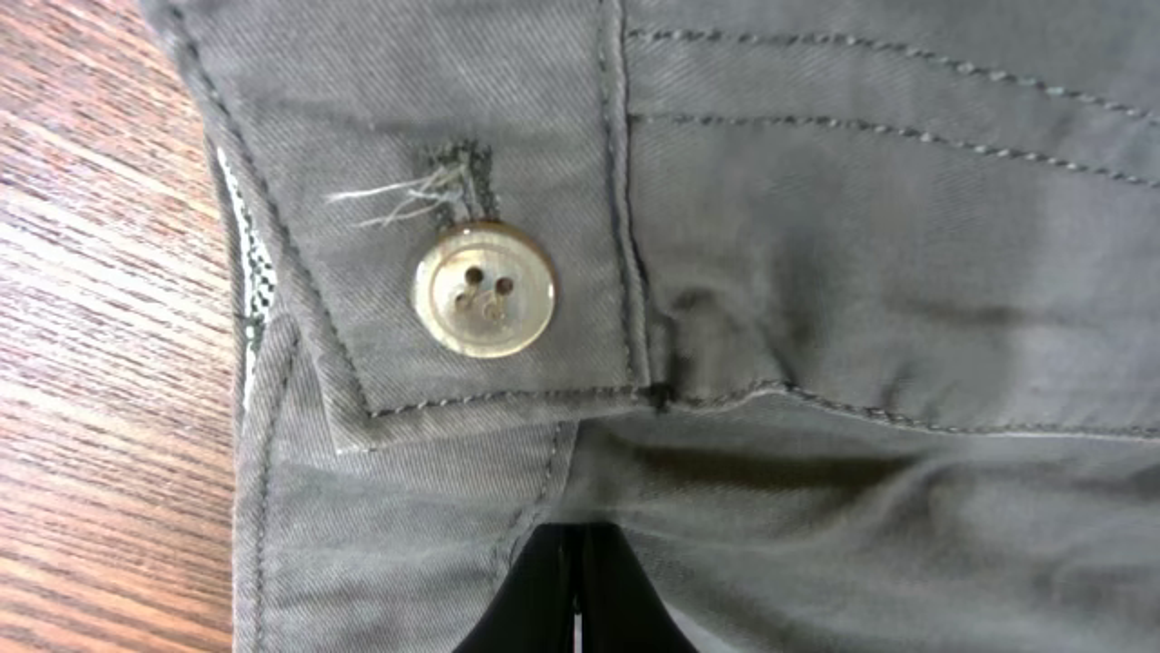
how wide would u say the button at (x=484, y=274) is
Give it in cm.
1.8 centimetres

